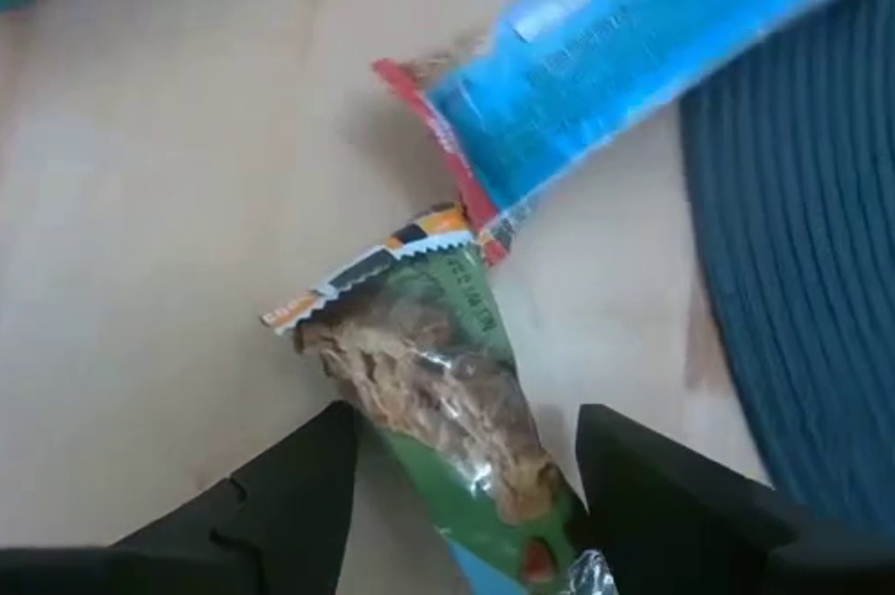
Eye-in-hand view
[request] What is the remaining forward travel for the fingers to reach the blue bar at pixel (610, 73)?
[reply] 1.8cm.
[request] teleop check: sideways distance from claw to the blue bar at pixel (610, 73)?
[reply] About 2.4cm right, I think.
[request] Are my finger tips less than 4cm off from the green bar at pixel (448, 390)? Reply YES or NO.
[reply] YES
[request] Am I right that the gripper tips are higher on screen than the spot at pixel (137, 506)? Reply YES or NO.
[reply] YES.
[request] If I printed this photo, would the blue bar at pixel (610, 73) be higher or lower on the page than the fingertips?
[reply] In the photo, the blue bar at pixel (610, 73) appears higher than the fingertips.
